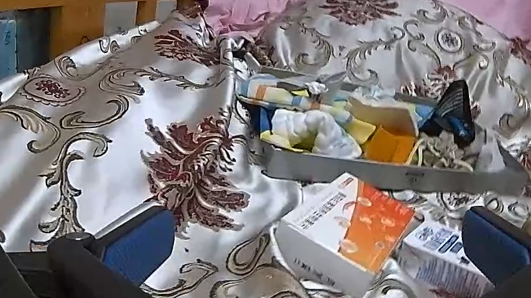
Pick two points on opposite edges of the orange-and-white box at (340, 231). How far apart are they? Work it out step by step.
Physical size ≈ 7.7 cm
Edges: (299, 205), (385, 261)
Apparent size = √((385 - 299)² + (261 - 205)²) = 103 px
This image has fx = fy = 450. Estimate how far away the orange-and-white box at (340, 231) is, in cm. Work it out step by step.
Depth = focal length · physical size / apparent size = 450 · 7.7 / 103 = 33.6 cm
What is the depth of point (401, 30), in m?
0.86
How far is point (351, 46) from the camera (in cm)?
81.5
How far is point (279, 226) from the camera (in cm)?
30.9
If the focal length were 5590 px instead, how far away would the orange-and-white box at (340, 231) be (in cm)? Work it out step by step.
Depth = focal length · physical size / apparent size = 5590 · 7.7 / 103 = 417.9 cm
